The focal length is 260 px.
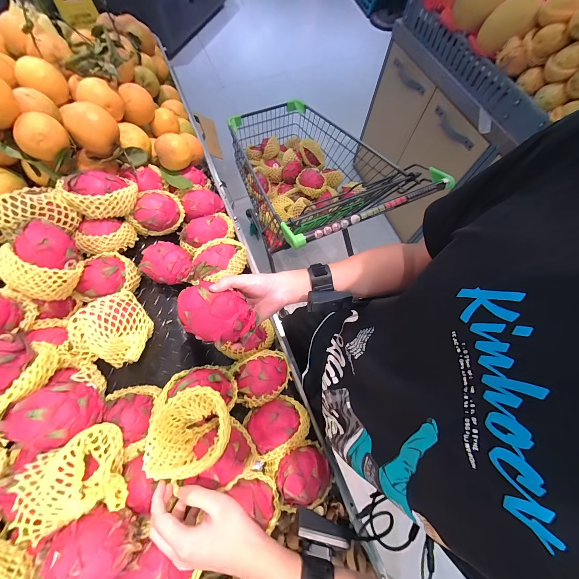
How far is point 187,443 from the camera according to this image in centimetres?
40.4

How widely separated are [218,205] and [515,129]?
3.901 feet

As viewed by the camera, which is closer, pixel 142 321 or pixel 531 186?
pixel 531 186

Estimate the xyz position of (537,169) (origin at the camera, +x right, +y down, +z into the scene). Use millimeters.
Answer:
(207, -101, 217)

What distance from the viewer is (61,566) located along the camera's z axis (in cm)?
29.7

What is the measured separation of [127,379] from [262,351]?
274 millimetres

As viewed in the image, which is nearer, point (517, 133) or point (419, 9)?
point (517, 133)

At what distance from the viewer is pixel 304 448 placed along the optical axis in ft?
1.499

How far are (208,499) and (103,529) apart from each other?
0.481ft

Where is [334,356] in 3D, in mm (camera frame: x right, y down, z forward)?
(75, 113, 436)

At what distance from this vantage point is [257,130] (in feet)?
4.319

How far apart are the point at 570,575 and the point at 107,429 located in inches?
17.57

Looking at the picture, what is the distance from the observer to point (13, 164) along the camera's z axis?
1.642 feet

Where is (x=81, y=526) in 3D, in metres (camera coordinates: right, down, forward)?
(-0.256, 0.291, 0.320)

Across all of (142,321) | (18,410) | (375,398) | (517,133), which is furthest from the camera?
(517,133)

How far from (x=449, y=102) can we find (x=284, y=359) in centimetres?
159.7

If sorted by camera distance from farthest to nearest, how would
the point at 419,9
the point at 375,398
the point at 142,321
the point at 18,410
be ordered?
the point at 419,9 > the point at 142,321 > the point at 18,410 > the point at 375,398

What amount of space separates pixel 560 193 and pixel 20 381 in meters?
0.627

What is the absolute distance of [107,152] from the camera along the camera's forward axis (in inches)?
20.93

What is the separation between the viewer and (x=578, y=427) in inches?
5.26

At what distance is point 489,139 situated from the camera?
3.709 feet

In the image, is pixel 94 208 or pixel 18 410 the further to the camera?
pixel 94 208

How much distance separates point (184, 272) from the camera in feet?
1.710
